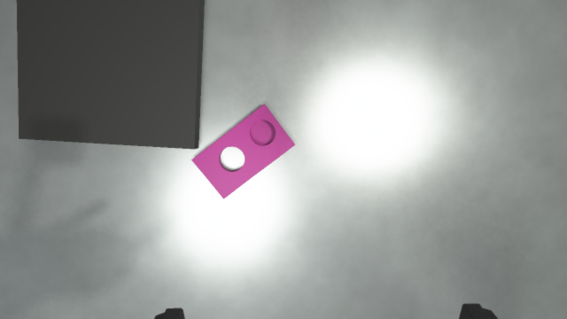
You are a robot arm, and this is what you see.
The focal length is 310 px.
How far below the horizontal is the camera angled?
83°.
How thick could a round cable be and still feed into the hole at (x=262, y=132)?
2.9 cm.
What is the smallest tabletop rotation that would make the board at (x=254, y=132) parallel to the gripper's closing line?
36°.
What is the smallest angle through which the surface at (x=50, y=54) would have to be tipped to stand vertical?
90°.
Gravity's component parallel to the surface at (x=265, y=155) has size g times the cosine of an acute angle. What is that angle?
90°.
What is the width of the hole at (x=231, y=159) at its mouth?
2.9 cm.
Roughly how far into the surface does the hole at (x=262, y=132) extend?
0.9 cm.
